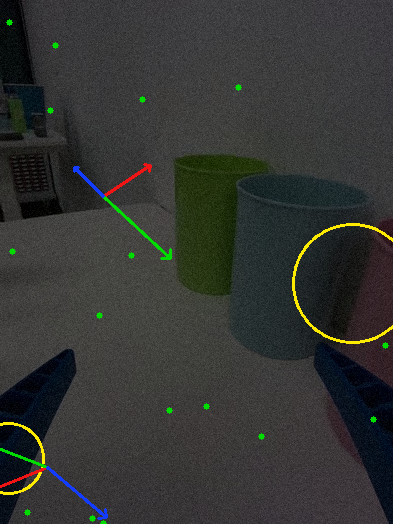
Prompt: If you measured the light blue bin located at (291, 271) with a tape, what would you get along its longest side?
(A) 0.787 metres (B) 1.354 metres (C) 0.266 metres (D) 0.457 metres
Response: C

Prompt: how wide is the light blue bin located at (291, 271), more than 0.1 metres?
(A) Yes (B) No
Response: A

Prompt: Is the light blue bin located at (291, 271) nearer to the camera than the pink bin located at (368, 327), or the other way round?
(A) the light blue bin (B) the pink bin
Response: B

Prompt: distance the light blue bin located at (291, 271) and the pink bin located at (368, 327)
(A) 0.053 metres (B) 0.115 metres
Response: B

